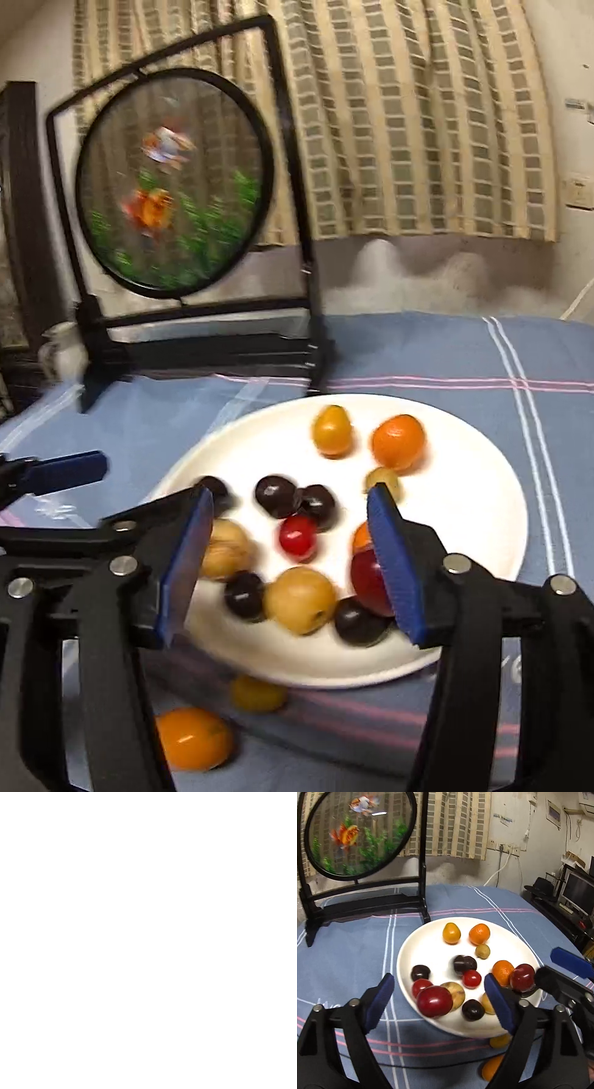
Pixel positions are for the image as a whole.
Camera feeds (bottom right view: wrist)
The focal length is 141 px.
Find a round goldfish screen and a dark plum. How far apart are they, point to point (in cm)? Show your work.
Round goldfish screen: pixel (358, 833), depth: about 21.6 cm
Dark plum: pixel (465, 964), depth: about 22.1 cm
Offset in the image plane: about 35.9 cm
Depth offset = 22.1 - 21.6 = 0.5 cm
Total distance = sqrt(offset in the image plane^2 + depth offset^2) = sqrt(35.9^2 + 0.5^2) = 35.9 cm
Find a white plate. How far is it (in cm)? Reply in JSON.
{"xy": [411, 949], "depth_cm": 24.6}
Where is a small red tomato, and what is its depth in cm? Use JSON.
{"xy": [472, 979], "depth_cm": 19.8}
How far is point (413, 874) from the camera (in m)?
0.919
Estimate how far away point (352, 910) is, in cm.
32.4
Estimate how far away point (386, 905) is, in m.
0.347
